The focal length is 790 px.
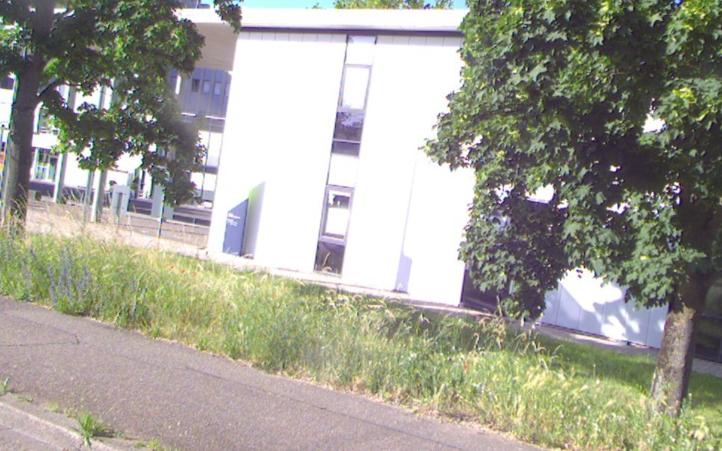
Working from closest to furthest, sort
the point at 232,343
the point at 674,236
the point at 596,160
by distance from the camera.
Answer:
1. the point at 596,160
2. the point at 232,343
3. the point at 674,236

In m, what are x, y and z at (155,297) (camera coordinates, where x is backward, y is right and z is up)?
(-8.86, -2.28, -0.77)

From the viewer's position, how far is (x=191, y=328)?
8.43 m

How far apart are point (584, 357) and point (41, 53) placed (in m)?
12.1

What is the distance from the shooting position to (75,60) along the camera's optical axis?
15591mm

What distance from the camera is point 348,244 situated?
82.9 feet

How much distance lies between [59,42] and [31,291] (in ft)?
22.4

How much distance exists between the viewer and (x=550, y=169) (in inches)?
356

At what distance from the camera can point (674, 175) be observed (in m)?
7.73

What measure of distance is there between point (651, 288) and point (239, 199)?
2008 centimetres

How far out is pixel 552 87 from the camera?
19.3 ft

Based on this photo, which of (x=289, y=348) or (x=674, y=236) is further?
(x=674, y=236)

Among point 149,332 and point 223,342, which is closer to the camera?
point 223,342

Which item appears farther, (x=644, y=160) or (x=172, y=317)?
(x=172, y=317)

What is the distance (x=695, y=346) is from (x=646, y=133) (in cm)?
248

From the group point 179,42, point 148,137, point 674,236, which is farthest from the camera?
point 148,137

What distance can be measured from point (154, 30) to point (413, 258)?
1226 cm

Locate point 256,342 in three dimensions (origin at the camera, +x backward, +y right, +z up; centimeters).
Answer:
(-757, -99, -107)

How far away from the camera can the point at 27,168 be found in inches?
610

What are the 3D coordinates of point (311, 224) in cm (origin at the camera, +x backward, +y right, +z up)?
(-2621, -162, 2)

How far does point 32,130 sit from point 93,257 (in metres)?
6.81

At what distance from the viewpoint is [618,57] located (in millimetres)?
5829

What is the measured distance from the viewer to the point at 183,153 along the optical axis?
1592cm
